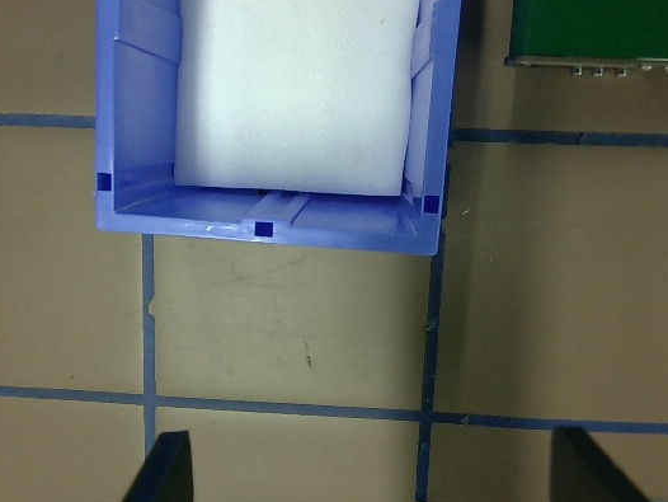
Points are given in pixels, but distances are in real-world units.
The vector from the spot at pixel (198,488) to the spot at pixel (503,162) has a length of 38.8 centimeters.
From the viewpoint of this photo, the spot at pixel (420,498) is 52.3 centimeters away.
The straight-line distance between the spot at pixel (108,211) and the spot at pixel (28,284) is 21.1 centimeters.
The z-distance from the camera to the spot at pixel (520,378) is 49.5 centimeters.
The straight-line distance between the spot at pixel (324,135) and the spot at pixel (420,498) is 32.7 centimeters.
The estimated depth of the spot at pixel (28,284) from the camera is 50.2 centimeters.
